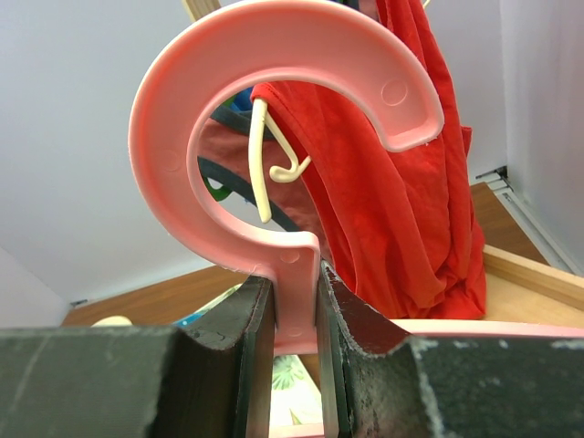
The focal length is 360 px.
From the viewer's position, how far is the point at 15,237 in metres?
0.885

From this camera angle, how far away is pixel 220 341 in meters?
0.068

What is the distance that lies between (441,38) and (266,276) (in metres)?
0.663

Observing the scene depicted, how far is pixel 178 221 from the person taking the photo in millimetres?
99

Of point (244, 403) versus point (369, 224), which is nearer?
point (244, 403)

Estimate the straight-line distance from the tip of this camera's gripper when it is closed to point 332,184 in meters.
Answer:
0.178

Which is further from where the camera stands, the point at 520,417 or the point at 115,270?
the point at 115,270

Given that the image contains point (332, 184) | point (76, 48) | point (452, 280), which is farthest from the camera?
point (76, 48)

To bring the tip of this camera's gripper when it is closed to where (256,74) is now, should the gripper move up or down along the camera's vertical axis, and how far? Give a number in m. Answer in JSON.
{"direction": "up", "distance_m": 0.052}

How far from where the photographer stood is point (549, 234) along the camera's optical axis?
62.8 centimetres

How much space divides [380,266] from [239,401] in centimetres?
34.9

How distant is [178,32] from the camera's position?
61.4 centimetres

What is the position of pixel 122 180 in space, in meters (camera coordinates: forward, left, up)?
(0.790, 0.391, 0.098)

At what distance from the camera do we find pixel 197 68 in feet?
0.256

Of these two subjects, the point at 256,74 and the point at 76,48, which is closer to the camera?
the point at 256,74

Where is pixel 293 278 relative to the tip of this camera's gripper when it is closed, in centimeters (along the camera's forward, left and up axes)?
(-3.1, 0.1, 0.0)

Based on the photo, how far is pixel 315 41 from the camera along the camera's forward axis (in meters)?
0.079

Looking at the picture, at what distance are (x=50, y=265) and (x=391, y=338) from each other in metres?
1.107

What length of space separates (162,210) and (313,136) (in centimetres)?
21.0

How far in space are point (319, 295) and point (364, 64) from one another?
0.066 m

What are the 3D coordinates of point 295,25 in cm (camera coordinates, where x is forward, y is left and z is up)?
(7.6, 0.1, 4.3)

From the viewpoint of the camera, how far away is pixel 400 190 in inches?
13.33

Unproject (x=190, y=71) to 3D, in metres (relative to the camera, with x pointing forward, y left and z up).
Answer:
(0.078, 0.024, 0.033)

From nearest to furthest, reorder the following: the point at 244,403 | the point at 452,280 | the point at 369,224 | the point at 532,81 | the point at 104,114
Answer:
1. the point at 244,403
2. the point at 369,224
3. the point at 452,280
4. the point at 532,81
5. the point at 104,114

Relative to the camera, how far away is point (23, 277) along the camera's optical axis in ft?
3.060

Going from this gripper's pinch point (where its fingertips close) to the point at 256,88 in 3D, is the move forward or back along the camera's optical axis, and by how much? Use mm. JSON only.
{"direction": "forward", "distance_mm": 104}

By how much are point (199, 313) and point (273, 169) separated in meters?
0.558
